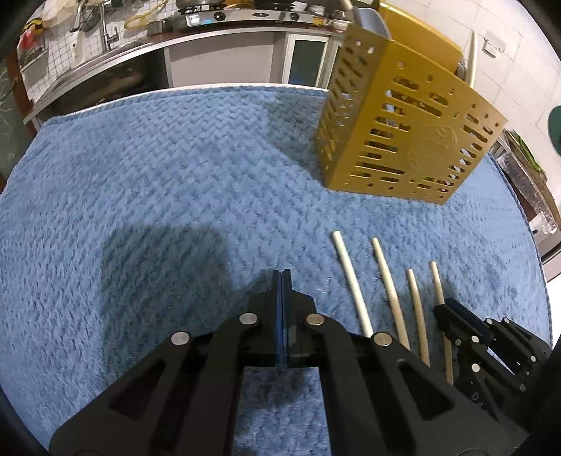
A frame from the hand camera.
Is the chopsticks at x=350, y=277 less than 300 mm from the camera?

Yes

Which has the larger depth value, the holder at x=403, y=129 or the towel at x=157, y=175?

The towel

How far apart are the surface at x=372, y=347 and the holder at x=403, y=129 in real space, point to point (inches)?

5.4 in

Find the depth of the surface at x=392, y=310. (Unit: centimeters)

12.9 cm

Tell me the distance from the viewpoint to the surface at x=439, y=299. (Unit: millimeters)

136 mm

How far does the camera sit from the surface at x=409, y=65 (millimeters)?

82 mm

